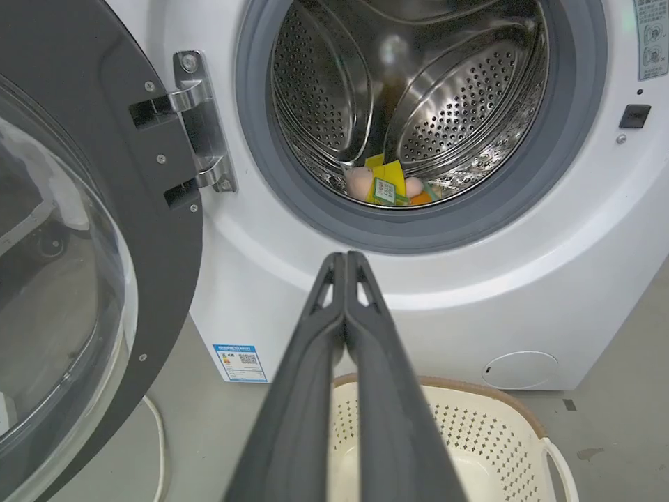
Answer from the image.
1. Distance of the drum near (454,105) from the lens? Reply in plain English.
The drum near (454,105) sits 66.3 cm from the camera.
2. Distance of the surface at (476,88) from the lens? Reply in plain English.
The surface at (476,88) sits 63.6 cm from the camera.
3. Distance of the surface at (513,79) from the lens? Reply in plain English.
The surface at (513,79) sits 61.6 cm from the camera.
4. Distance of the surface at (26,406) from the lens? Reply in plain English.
The surface at (26,406) sits 28.8 cm from the camera.
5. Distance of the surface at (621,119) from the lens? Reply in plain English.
The surface at (621,119) sits 29.7 cm from the camera.
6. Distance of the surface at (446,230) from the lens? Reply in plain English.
The surface at (446,230) sits 40.1 cm from the camera.
